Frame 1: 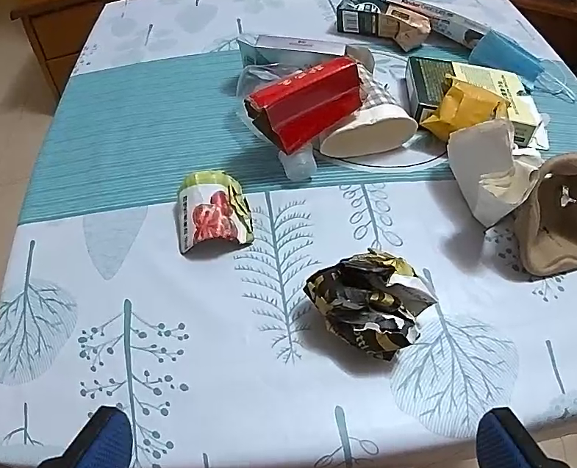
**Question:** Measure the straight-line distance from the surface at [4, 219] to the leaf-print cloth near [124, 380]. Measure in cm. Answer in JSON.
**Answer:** {"result_cm": 121}

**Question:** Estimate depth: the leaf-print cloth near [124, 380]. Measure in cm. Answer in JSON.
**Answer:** {"result_cm": 28}

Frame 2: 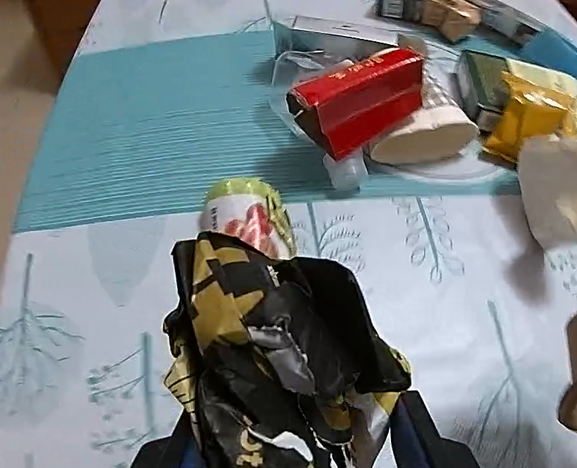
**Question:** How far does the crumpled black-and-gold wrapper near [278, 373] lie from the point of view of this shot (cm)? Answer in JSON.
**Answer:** {"result_cm": 9}

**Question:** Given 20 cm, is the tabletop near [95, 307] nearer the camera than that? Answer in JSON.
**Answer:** {"result": false}

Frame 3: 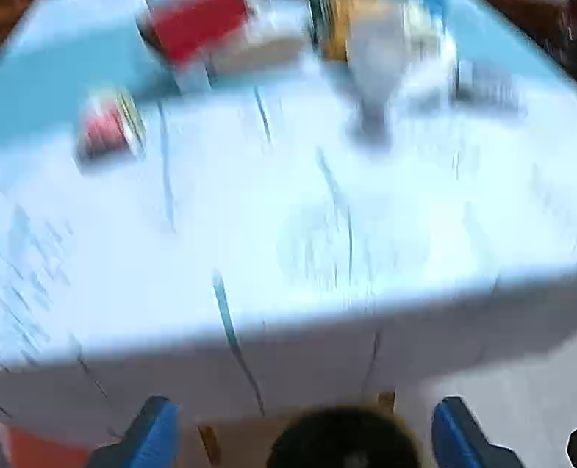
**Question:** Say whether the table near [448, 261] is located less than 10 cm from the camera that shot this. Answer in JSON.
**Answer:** {"result": false}

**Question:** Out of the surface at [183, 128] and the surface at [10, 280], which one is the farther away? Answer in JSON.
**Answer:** {"result": "surface at [183, 128]"}

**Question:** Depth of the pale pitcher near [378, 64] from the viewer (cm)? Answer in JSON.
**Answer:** {"result_cm": 30}

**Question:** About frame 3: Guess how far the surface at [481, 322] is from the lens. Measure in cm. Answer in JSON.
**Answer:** {"result_cm": 28}

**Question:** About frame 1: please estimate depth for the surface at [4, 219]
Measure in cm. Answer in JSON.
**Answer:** {"result_cm": 120}

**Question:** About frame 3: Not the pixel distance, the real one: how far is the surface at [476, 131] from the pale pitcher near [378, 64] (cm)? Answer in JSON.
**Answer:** {"result_cm": 11}

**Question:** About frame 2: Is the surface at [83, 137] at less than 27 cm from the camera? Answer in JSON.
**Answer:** {"result": false}

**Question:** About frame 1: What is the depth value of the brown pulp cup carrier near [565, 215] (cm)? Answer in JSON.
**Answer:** {"result_cm": 34}

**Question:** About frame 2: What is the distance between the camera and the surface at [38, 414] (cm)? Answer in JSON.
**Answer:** {"result_cm": 22}

